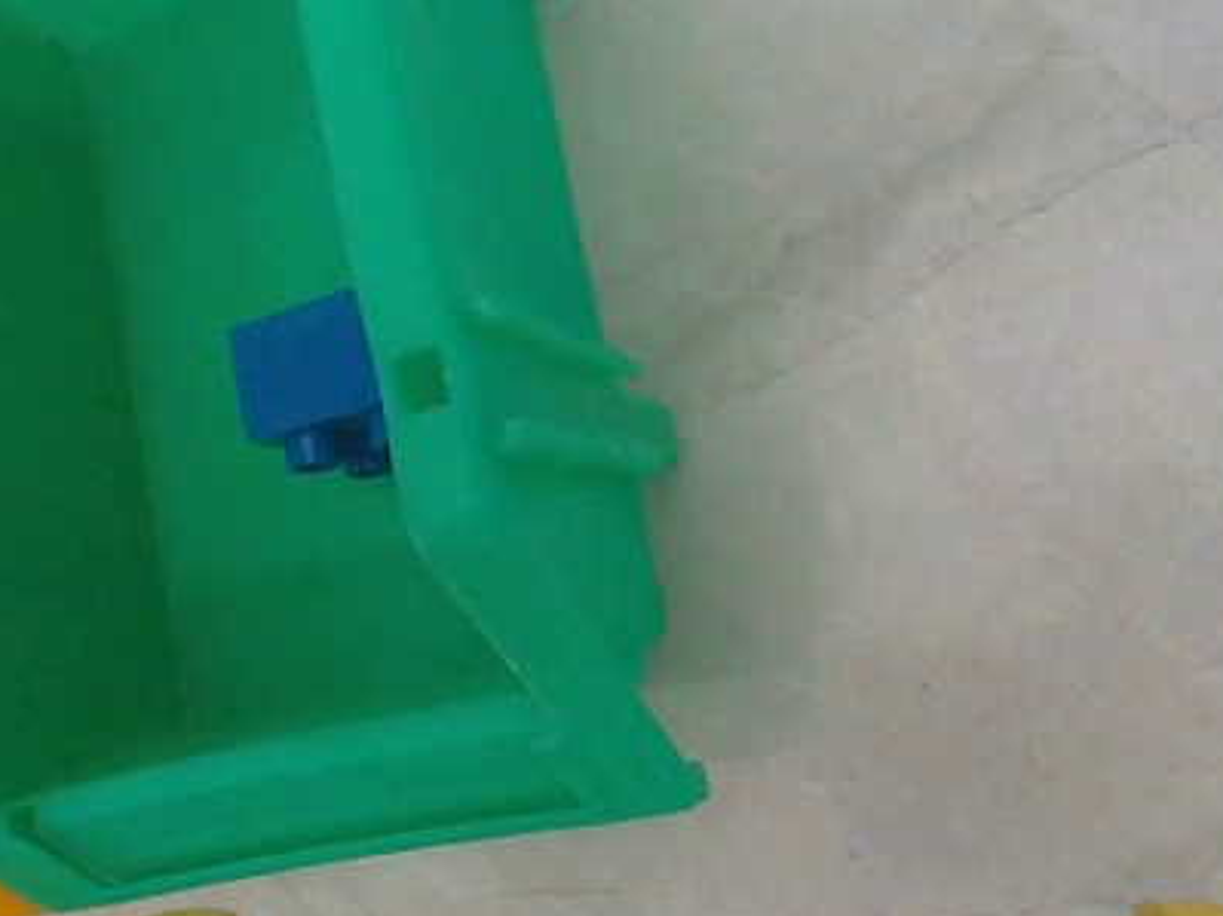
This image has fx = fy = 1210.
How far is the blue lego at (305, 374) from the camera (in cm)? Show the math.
True size ≈ 2.6 cm
Endpoints: (293, 307), (324, 470)
Size in the image = √((324 - 293)² + (470 - 307)²) = 166 px
Depth = focal length × true size / size in the image = 1210 × 2.6 / 166 = 19.0 cm
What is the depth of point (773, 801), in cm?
19.5
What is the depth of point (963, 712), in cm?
18.5
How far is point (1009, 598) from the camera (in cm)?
18.3
